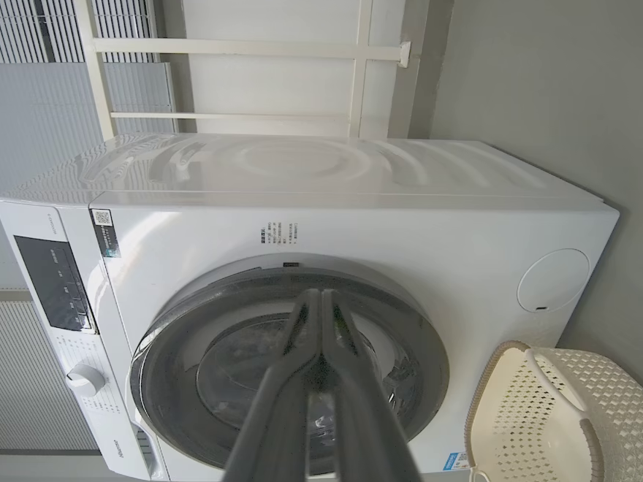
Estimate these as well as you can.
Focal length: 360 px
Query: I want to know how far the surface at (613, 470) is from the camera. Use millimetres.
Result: approximately 329 mm
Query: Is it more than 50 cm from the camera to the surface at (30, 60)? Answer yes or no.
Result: yes
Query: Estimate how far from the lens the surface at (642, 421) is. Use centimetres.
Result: approximately 35.0 cm
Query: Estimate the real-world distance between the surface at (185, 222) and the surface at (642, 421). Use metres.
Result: approximately 0.510 m
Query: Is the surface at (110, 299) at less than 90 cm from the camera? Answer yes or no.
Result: yes
